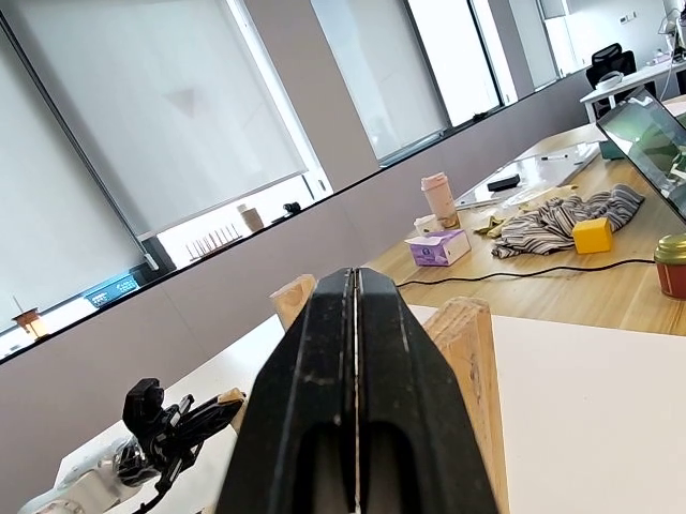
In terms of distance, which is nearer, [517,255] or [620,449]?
[620,449]

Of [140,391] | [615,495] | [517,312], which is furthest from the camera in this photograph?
[517,312]

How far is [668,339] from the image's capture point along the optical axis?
346 mm

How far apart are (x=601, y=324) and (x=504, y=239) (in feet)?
1.147

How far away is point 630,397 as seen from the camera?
12.22 inches

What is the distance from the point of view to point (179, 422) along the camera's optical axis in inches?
15.07

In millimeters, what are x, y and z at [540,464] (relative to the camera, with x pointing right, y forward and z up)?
(173, 296, -180)

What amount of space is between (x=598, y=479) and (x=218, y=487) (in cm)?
44.4

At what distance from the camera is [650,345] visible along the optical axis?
351 mm

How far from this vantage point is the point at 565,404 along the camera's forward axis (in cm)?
33.7

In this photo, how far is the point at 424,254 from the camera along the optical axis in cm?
87.7

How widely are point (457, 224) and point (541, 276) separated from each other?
53.5 centimetres

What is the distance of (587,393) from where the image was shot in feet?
1.100

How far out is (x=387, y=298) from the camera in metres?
0.073

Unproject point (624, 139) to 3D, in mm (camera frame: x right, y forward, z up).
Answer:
(482, 570, 223)

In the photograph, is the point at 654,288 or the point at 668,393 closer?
the point at 668,393

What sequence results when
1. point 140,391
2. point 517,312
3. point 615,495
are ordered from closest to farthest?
point 615,495, point 140,391, point 517,312

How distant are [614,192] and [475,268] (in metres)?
0.322

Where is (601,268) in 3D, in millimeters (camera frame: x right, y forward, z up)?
(410, 531, -3)

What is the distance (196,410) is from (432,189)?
93.4cm

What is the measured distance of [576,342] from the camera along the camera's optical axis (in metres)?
0.401

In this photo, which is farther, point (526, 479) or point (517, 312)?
point (517, 312)

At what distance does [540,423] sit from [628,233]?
0.460 meters
